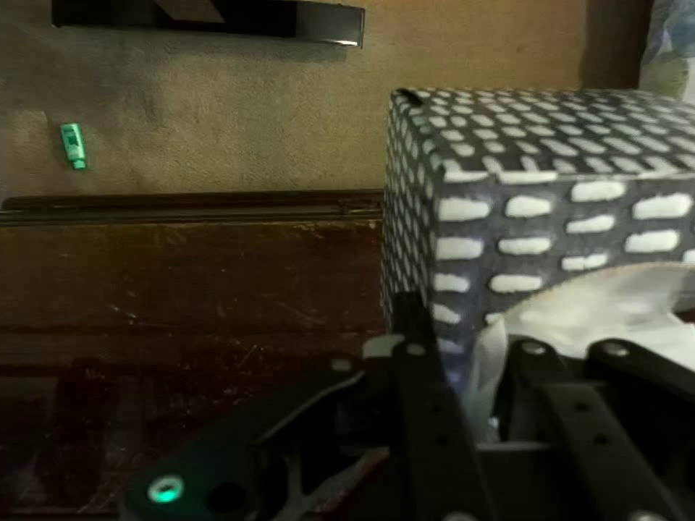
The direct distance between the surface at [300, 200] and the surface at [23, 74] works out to 0.702 meters.
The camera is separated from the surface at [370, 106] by 1.226 meters.
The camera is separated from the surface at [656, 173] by 0.126 meters.
